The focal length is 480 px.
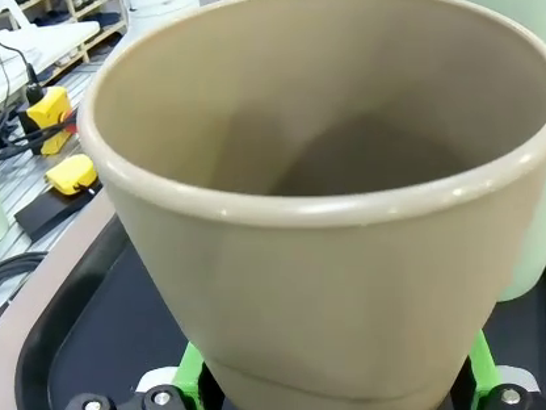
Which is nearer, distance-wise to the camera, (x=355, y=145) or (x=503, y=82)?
(x=503, y=82)

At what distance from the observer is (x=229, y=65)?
0.108m

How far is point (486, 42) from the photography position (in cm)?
8.6

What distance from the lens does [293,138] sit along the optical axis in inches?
4.87

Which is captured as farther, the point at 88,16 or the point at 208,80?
the point at 88,16

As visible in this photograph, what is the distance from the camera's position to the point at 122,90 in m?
0.087

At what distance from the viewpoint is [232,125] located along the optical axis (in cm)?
11.6

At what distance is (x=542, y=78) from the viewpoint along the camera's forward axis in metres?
0.071

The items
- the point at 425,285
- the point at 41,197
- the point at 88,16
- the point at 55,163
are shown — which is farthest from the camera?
the point at 88,16

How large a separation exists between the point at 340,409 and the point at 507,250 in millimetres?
45

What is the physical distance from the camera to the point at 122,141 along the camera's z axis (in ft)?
0.284

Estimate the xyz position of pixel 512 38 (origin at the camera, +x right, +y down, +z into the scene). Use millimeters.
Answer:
(45, -32, 79)

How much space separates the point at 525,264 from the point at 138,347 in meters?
0.186

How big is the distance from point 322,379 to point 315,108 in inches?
2.71

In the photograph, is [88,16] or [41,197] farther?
[88,16]

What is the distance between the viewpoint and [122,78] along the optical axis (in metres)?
0.086

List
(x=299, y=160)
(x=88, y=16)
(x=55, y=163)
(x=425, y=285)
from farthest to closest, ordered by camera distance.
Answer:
(x=88, y=16)
(x=55, y=163)
(x=299, y=160)
(x=425, y=285)

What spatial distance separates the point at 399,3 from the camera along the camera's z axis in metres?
0.098

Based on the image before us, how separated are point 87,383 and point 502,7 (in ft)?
0.749

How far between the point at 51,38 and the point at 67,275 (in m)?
0.865

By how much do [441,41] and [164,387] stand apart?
3.97 inches

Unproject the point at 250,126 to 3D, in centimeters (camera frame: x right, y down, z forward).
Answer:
(-0.6, -1.9, 11.8)

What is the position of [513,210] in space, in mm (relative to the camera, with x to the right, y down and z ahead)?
(32, 1, 57)
